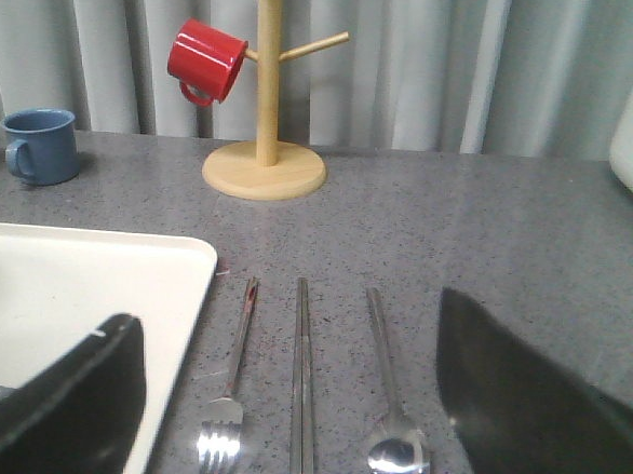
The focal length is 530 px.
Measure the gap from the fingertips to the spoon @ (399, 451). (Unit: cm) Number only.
23.7

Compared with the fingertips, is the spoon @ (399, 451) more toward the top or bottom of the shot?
bottom

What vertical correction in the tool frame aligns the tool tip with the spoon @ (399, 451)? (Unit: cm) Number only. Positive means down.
17.6

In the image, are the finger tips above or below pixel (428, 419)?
above

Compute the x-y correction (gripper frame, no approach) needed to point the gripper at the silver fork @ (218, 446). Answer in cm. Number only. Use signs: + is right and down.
(-4.2, 17.0)

